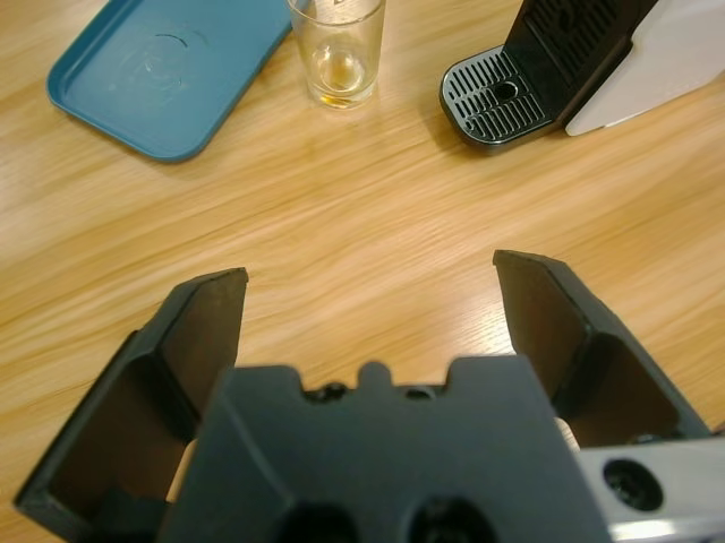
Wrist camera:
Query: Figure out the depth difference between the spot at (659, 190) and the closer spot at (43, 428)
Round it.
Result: 0.04 m more distance.
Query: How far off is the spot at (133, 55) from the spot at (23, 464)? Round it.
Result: Approximately 0.37 m.
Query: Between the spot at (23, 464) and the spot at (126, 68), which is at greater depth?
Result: The spot at (126, 68) is more distant.
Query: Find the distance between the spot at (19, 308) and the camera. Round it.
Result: Close to 0.27 m.
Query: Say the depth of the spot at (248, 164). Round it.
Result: Depth: 0.30 m.
